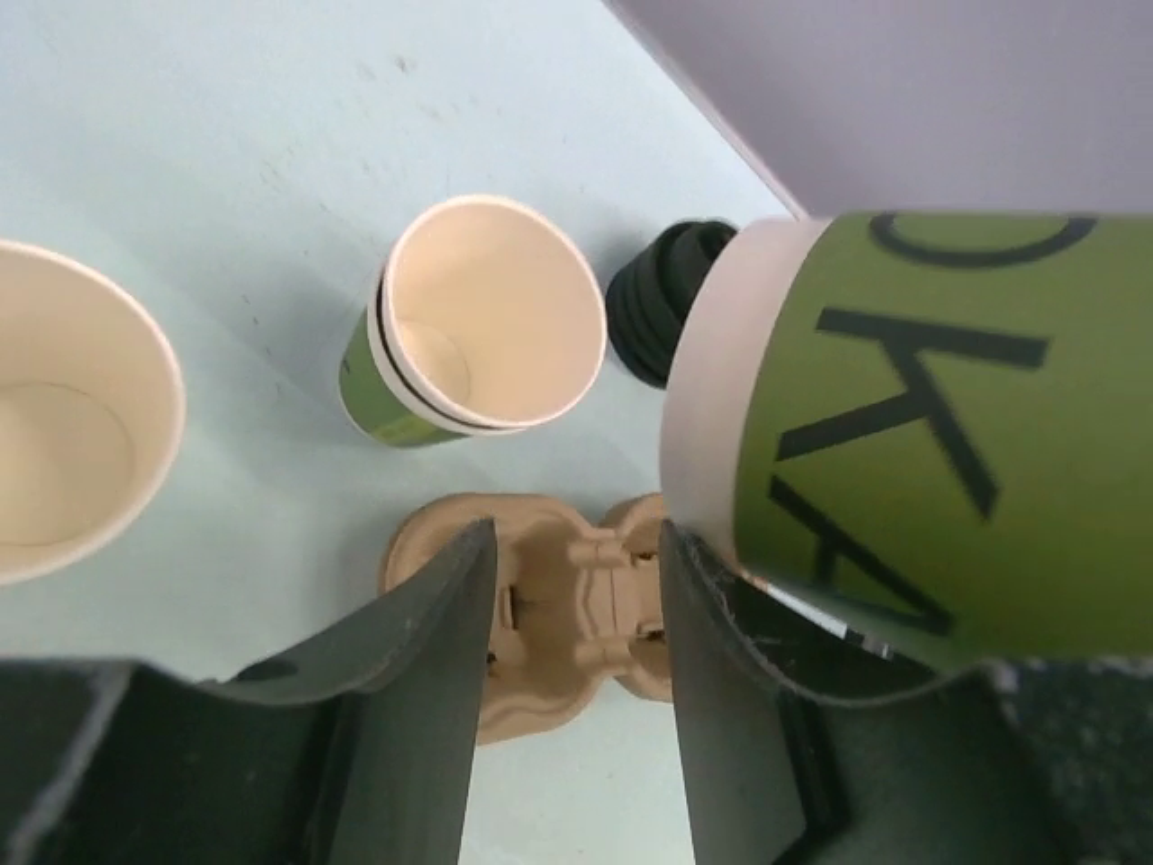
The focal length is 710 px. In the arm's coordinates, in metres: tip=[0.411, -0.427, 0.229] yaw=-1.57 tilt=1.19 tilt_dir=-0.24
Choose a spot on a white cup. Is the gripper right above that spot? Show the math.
White cup: at (90, 370)
Spot straight below the gripper: (574, 521)
Offset right in the picture ≈ -0.103 m
Offset up in the picture ≈ 0.063 m
Picture right, in the arm's axes = (cos(yaw), sin(yaw)) = (cos(-1.57), sin(-1.57)) = (0.001, -1.000)
Picture up, in the arm's axes = (-sin(yaw), cos(yaw)) = (1.000, 0.001)
Move = offset right × picture right + offset up × picture up = -0.103 × (0.001, -1.000) + 0.063 × (1.000, 0.001) = (0.063, 0.103) m
Target = tip + move = (0.411, -0.427) + (0.063, 0.103) = (0.474, -0.324) m
Distance to move = √(0.063² + 0.103²) = 0.121 m
Lined up (within 0.02 m)? 0.121 ≥ 0.02, so no
